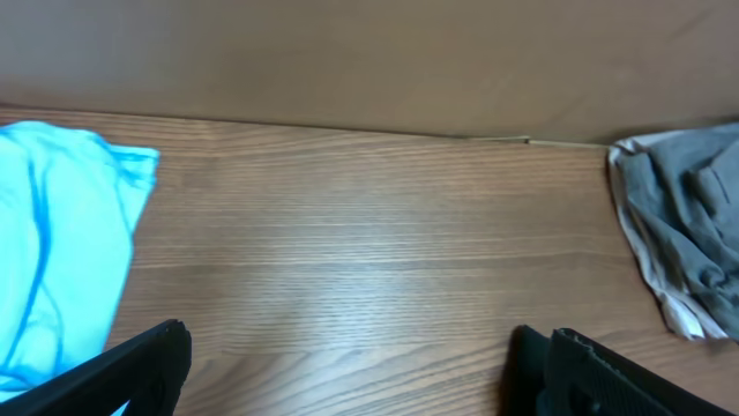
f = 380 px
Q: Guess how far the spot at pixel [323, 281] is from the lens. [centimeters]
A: 40 centimeters
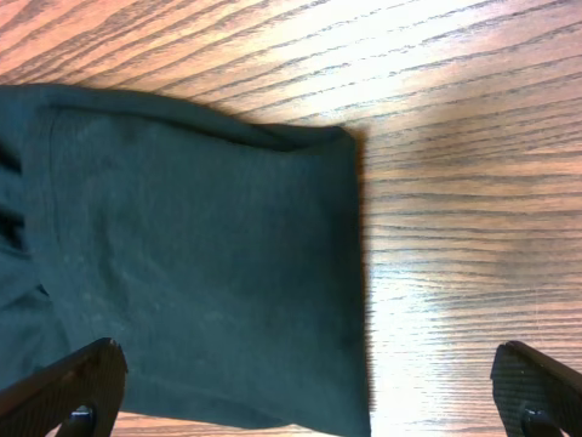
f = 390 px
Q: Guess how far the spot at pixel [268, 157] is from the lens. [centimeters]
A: 20 centimeters
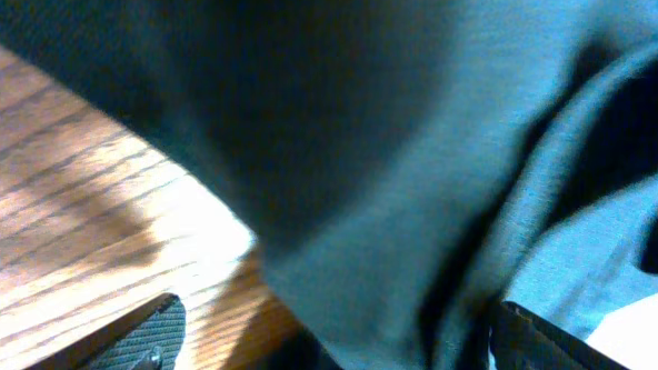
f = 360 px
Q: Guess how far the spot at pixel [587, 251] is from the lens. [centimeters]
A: 13 centimeters
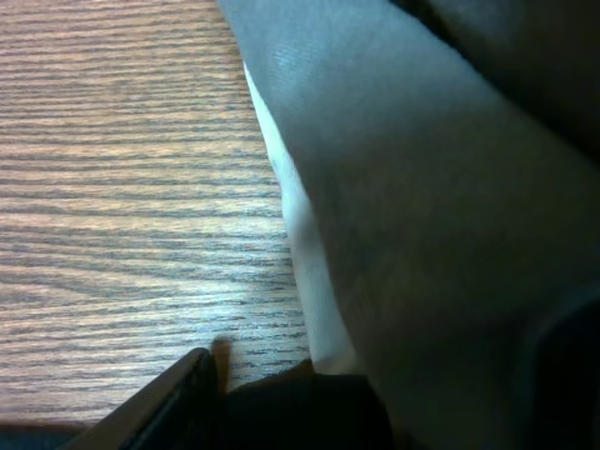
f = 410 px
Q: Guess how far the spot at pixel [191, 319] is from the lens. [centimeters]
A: 11 centimeters
